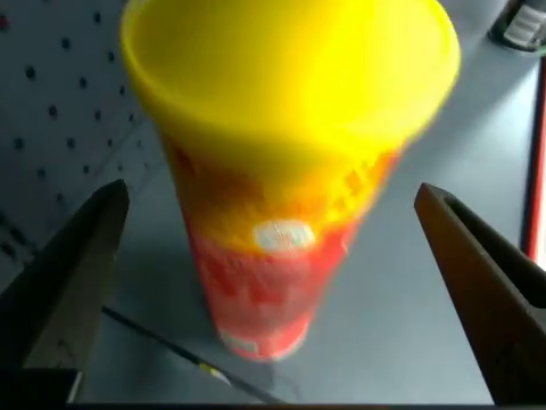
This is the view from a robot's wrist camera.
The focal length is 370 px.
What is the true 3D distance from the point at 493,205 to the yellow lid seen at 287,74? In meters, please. 0.299 m
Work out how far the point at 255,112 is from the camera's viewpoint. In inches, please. 2.6 in
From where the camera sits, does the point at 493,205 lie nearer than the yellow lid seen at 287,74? nope
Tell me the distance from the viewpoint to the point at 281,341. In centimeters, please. 19.8 cm
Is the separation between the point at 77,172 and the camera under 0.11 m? nope
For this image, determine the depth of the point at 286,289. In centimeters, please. 12.9 cm
